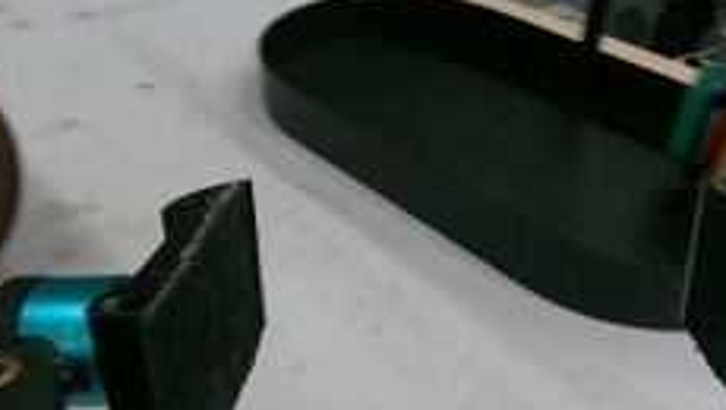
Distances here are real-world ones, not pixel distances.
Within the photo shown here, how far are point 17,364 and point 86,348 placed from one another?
11mm

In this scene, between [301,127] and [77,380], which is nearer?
[77,380]

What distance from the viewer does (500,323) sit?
0.804ft

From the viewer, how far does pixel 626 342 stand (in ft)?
0.778

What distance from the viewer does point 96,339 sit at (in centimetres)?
7.3

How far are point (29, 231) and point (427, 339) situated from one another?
0.551 feet

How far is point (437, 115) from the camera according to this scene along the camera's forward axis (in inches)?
14.58

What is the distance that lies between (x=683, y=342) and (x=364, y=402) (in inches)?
4.66

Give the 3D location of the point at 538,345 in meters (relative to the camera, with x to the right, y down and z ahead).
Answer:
(0.062, 0.050, 0.236)

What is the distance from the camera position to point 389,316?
0.247 m

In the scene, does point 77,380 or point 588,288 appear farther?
point 588,288

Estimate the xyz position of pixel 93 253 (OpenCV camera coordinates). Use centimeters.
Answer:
(-10.5, 2.0, 27.7)

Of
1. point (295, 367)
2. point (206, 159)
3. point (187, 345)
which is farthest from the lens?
point (206, 159)

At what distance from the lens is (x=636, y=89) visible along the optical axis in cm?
35.7

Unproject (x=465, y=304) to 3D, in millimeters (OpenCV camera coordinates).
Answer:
(39, 37, 253)

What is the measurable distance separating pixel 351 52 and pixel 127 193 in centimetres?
17.7

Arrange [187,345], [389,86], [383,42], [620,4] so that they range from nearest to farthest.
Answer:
[187,345] → [389,86] → [383,42] → [620,4]

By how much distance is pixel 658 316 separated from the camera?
23.7cm

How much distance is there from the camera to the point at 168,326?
0.078 meters

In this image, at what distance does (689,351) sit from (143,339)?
0.711 ft

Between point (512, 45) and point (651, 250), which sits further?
point (512, 45)

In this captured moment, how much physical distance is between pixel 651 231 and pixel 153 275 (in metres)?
0.257

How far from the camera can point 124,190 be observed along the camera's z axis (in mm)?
311
